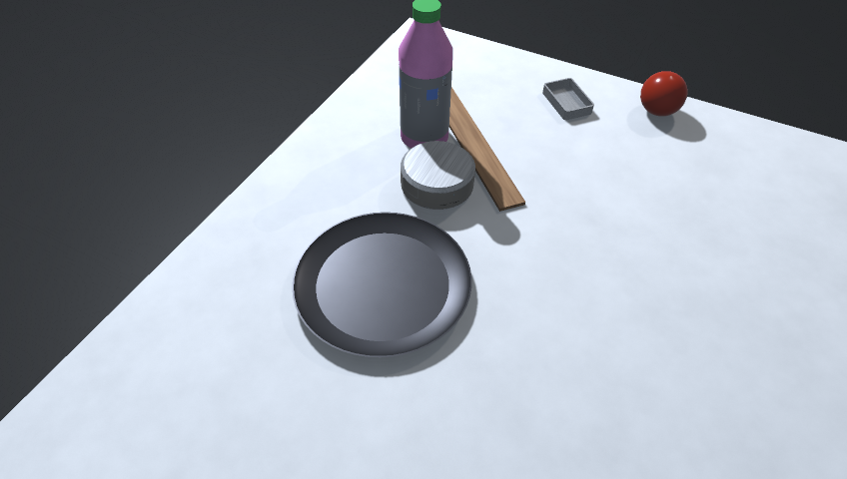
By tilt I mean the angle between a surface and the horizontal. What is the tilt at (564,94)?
0°
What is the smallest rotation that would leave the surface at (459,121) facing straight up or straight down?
0°
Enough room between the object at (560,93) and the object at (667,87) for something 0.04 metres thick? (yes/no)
Yes
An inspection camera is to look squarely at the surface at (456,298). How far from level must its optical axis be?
68°
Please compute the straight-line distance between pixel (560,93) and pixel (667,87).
0.14 metres
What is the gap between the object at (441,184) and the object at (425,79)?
0.02 metres
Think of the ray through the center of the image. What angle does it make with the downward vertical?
40°
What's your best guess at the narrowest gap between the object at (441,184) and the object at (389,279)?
0.02 metres
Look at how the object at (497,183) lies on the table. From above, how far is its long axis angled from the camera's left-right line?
70°
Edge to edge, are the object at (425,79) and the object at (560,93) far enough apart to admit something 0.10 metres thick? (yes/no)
Yes
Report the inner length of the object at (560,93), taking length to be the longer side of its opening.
0.06 metres
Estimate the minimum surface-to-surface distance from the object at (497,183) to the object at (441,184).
0.01 metres
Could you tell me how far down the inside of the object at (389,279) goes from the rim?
0.01 metres
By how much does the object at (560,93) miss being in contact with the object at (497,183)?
0.11 metres
